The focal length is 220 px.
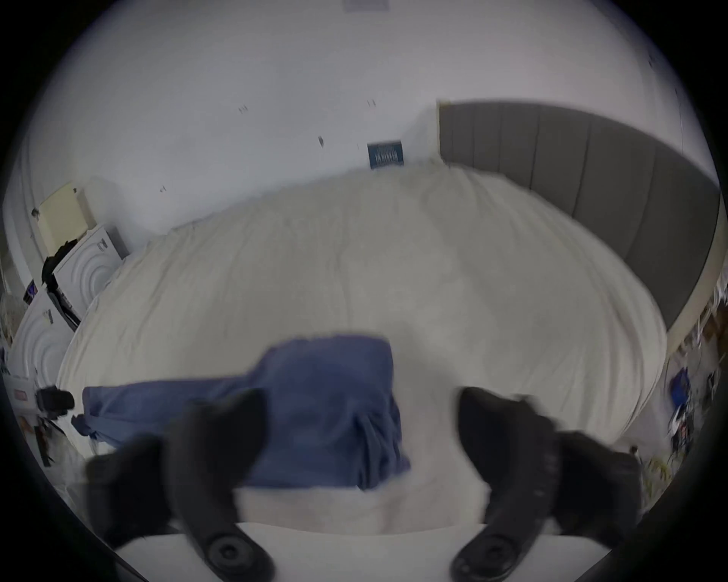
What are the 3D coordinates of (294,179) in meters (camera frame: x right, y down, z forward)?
(-0.362, -0.583, 0.981)

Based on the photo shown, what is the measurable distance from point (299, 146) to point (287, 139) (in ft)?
0.228

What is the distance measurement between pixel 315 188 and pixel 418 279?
2.164 ft

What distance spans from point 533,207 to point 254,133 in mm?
1174

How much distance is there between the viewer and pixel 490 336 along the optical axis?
22.9 centimetres

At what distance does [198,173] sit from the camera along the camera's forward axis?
822mm

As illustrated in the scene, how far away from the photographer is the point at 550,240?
0.314 metres

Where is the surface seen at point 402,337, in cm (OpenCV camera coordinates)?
(4.6, 5.5, 25.4)

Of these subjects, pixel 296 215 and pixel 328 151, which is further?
pixel 328 151

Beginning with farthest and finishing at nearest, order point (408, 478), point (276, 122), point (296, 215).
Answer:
1. point (276, 122)
2. point (296, 215)
3. point (408, 478)

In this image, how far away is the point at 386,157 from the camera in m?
0.976

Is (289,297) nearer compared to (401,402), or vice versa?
(401,402)

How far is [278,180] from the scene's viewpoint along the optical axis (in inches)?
38.14

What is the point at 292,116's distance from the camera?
2.518 feet

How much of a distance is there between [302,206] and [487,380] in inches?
25.01

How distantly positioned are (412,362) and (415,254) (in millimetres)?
196

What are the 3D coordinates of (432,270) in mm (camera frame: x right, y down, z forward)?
(107, -33, 324)

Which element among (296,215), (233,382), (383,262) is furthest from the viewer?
(296,215)

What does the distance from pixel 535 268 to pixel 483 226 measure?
0.145 m

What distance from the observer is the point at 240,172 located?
0.888m

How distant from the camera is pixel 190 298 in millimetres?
360

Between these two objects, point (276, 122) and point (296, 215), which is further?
point (276, 122)

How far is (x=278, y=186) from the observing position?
988mm
